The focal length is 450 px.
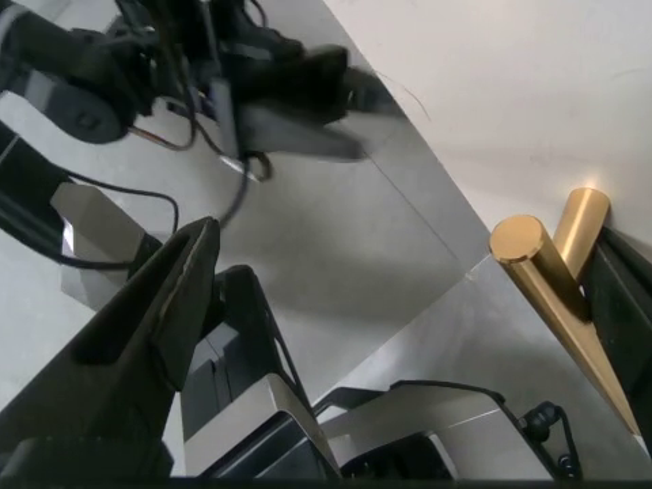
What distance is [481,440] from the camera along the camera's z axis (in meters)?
0.68

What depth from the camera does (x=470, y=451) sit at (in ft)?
2.24

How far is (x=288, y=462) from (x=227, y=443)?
76 millimetres

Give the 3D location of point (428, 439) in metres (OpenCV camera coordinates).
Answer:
(0.170, 0.323, 0.723)

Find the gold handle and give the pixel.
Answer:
[565,292]

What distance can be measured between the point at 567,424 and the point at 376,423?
312 mm

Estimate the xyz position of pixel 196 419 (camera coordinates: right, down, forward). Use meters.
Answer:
(-0.166, 0.226, 0.587)

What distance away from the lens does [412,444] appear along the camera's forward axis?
729 millimetres

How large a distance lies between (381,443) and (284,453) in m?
0.29

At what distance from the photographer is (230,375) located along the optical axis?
60.0cm

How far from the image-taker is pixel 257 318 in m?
0.65

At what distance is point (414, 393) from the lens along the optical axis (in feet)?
2.56

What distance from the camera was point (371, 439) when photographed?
0.77 m

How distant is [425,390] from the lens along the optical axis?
767 millimetres

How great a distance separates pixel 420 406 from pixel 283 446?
12.90 inches
